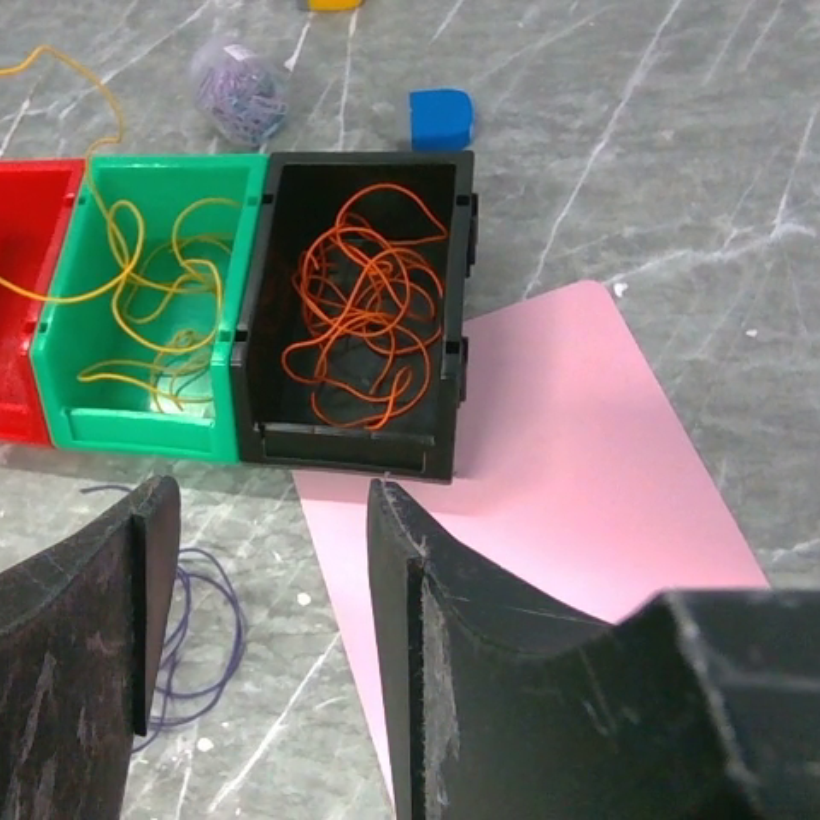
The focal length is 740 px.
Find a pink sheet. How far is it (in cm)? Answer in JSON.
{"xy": [581, 499], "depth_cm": 41.1}
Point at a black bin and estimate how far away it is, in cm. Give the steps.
Pixel: (289, 436)
Opposite edges: (342, 471), (363, 152)
Span in pixels = sqrt((363 - 342)^2 + (471 - 152)^2) = 320 px
Actual span: about 18.4 cm
Depth = focal length * actual span / span in pixels = 740 * 18.4 / 320 = 42.5 cm
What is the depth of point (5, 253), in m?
0.560
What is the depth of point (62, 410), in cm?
44.2
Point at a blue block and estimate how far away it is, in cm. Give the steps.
Pixel: (439, 106)
Opposite edges: (410, 120), (472, 120)
Span in pixels = 472 - 410 = 62 px
Actual span: about 4.1 cm
Depth = focal length * actual span / span in pixels = 740 * 4.1 / 62 = 48.9 cm
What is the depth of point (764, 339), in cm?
42.4
